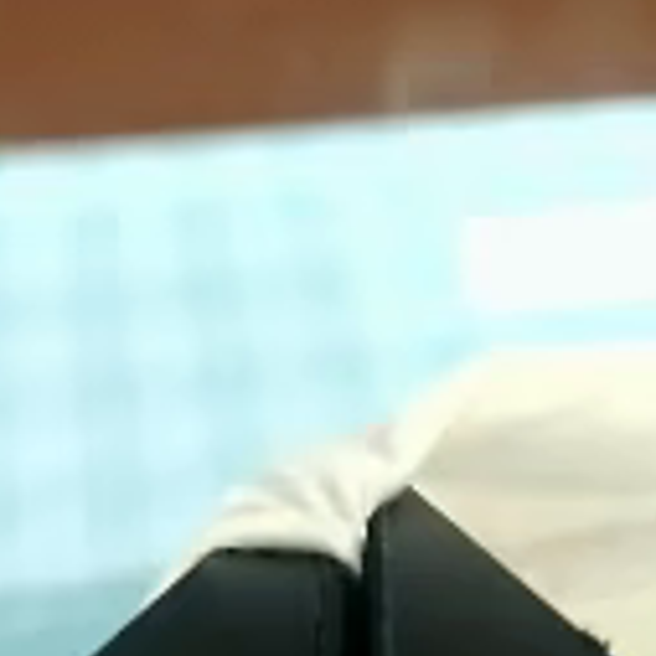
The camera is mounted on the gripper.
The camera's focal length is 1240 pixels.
Input: please estimate depth for the surface at <90, 100>
[centimetres]
Output: 99.3 cm
Input: What's the distance from my viewpoint to the surface at <100, 601>? [centimetres]
Output: 70.3 cm
Input: Camera distance of the surface at <328, 312>? [centimetres]
Output: 84.3 cm
Input: Would you say the surface at <317, 64> or the surface at <519, 328> is farther from the camera?
Output: the surface at <317, 64>
